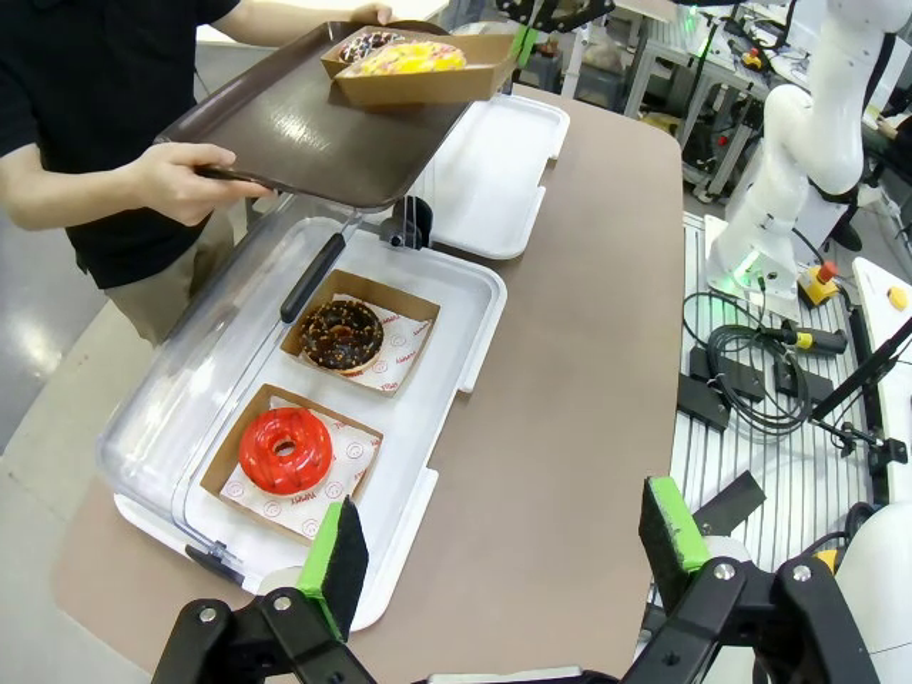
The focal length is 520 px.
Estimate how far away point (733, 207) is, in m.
2.244
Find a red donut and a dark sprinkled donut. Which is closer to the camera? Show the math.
Red donut: at (287, 448), depth ≈ 48.8 cm
Dark sprinkled donut: at (344, 334), depth ≈ 57.0 cm
Comparison: 48.8 < 57.0
Answer: red donut
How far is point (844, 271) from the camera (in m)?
2.244
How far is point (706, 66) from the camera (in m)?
1.876
